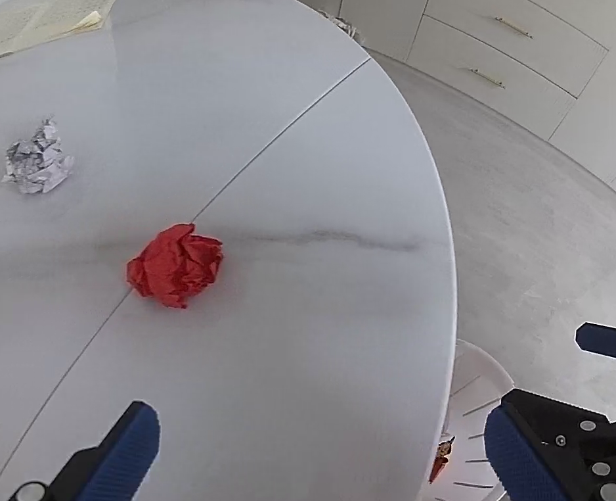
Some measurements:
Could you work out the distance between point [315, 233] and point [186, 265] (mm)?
about 108 millimeters

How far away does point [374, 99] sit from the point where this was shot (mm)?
about 429 millimeters

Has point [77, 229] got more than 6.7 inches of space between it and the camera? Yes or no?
yes

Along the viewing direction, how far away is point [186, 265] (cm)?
about 25.3 centimeters

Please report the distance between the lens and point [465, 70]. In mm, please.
about 1717 millimeters

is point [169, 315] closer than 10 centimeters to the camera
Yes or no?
no

